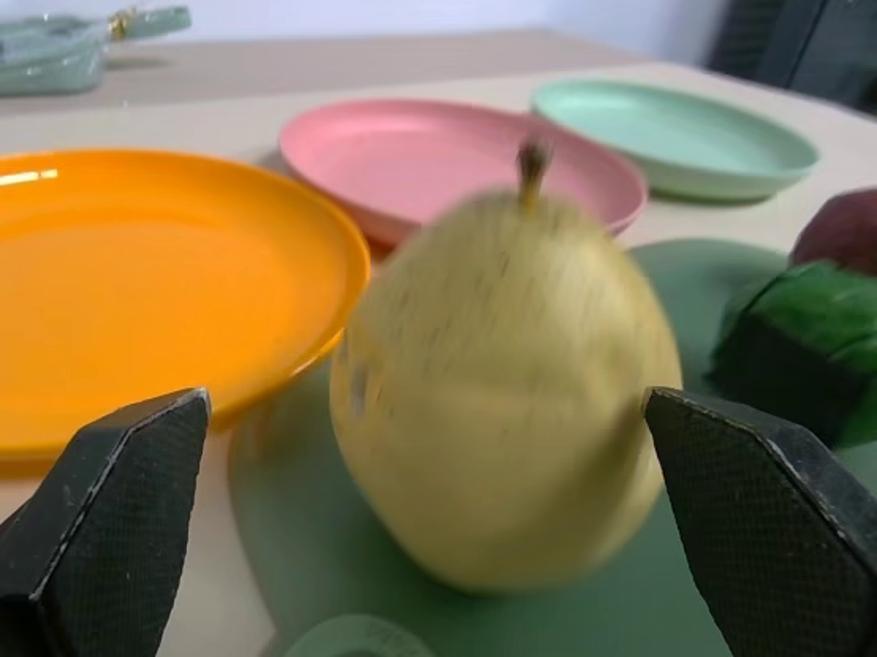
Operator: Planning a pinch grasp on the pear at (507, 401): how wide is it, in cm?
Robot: 6.7 cm
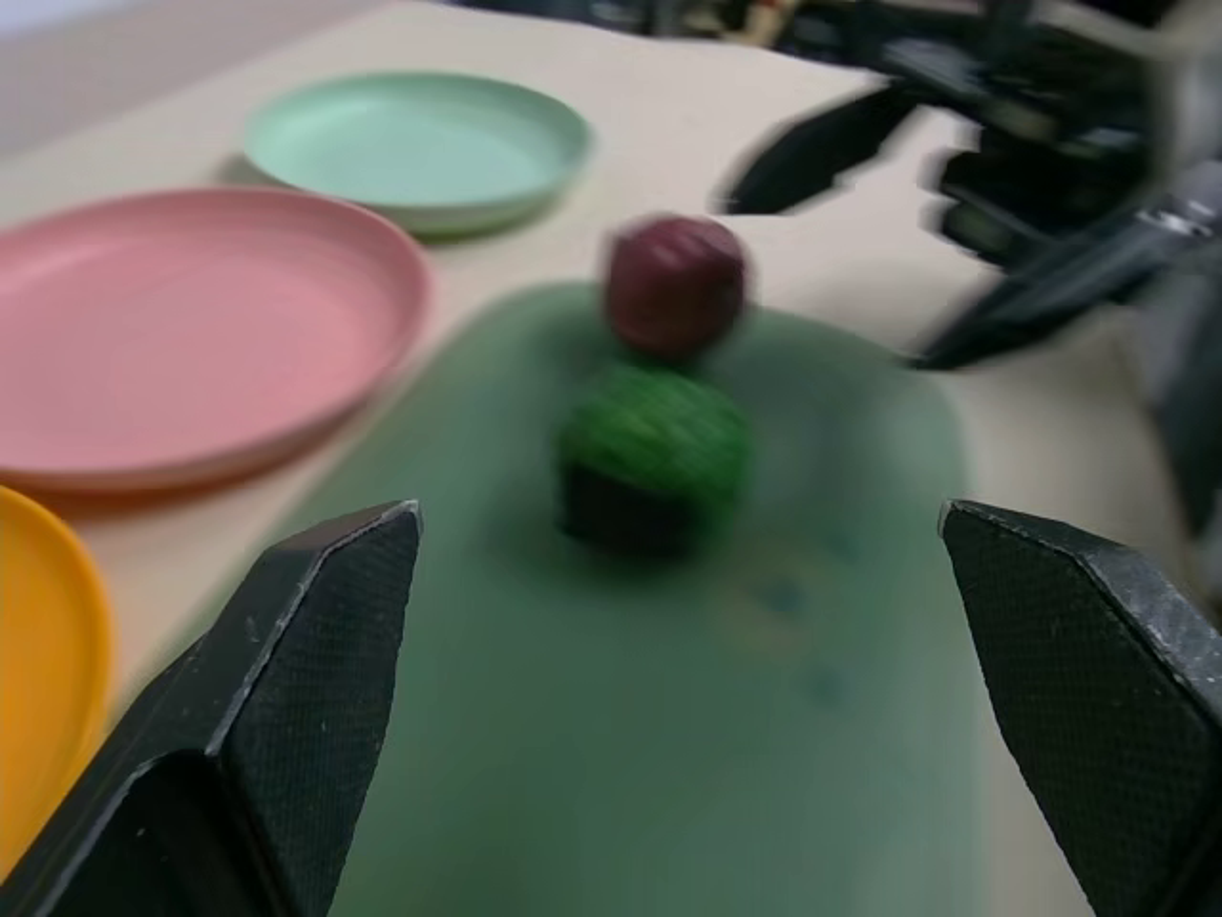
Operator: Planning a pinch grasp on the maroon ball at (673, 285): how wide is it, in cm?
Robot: 5.3 cm
